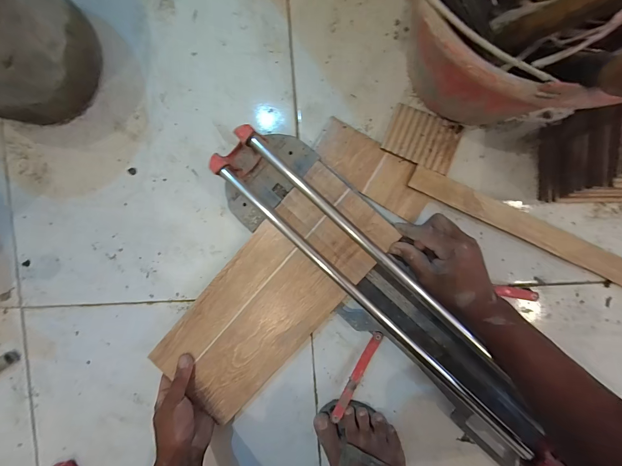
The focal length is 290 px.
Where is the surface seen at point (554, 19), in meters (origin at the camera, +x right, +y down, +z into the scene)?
(0.196, -0.171, 0.235)

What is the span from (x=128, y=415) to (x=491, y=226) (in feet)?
2.137

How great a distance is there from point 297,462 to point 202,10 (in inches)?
28.57

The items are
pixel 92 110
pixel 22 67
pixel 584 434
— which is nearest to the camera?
pixel 584 434

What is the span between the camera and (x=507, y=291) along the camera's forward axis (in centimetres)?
41.9

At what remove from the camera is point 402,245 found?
1.306 feet

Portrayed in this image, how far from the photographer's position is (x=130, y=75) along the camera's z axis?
1.531 feet

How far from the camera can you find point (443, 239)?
0.354m

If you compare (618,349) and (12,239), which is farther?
(12,239)

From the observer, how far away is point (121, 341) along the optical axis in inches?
19.12

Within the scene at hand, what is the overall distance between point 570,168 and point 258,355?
48.0cm

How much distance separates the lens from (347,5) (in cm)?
42.8

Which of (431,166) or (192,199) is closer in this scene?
(431,166)

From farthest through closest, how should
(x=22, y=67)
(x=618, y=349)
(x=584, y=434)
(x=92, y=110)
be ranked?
(x=92, y=110) → (x=618, y=349) → (x=22, y=67) → (x=584, y=434)

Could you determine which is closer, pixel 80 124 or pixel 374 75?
pixel 374 75

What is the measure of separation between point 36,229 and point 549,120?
814mm

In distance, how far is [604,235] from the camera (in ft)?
1.346

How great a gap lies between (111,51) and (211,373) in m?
0.531

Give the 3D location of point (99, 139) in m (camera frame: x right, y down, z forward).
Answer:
(-0.345, -0.152, 0.476)

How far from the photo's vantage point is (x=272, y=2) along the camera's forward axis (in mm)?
440

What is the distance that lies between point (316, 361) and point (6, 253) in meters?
0.558

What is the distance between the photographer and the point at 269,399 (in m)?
0.468

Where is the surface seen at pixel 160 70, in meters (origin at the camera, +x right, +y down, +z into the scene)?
(-0.237, -0.257, 0.462)
